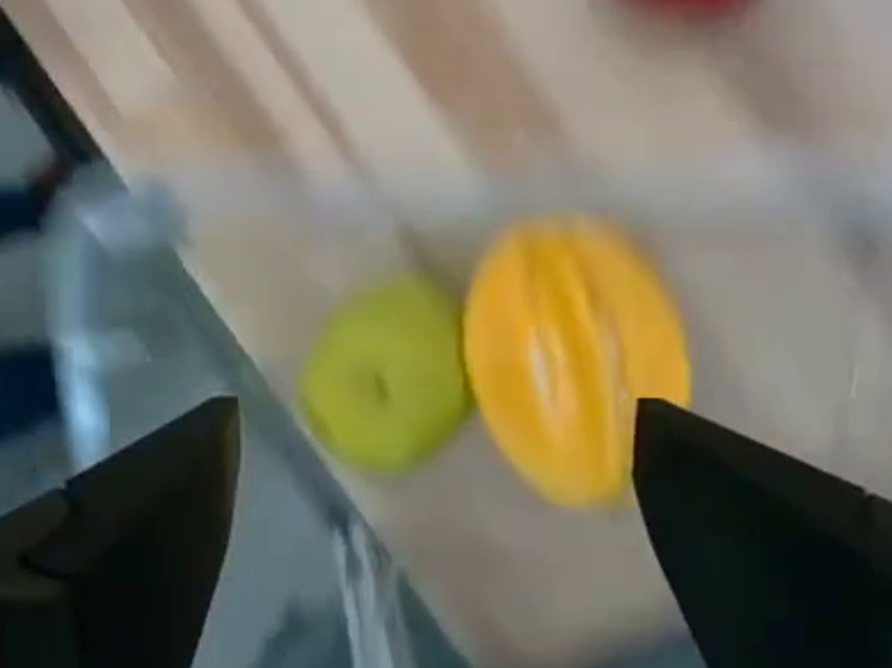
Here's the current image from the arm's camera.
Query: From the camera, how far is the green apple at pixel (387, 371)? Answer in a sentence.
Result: The distance between the lens and the green apple at pixel (387, 371) is 261 mm.
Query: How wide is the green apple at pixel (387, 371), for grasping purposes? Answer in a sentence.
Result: The width across the green apple at pixel (387, 371) works out to 72 mm.
